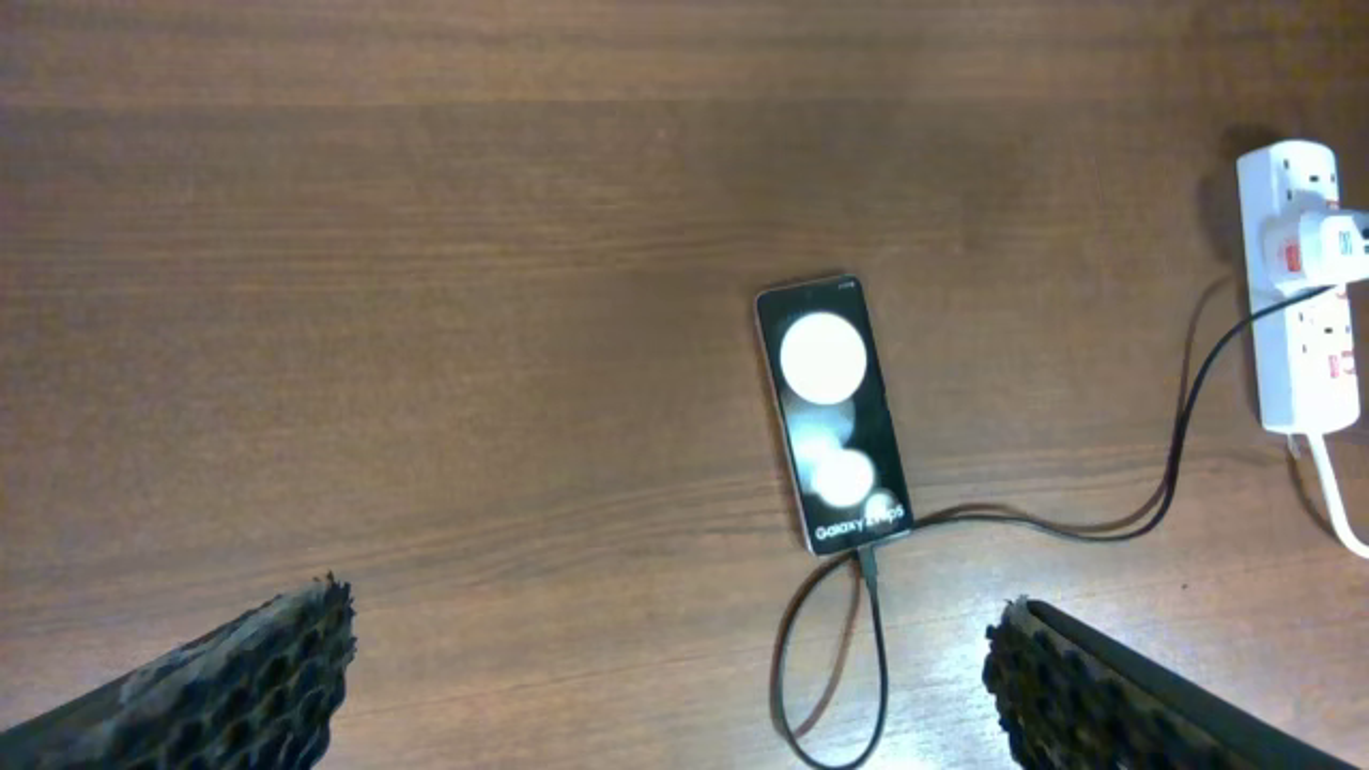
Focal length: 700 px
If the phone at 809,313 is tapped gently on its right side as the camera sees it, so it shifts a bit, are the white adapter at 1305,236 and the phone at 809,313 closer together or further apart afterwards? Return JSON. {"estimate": "further apart"}
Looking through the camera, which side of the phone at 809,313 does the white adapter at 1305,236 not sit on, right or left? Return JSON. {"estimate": "left"}
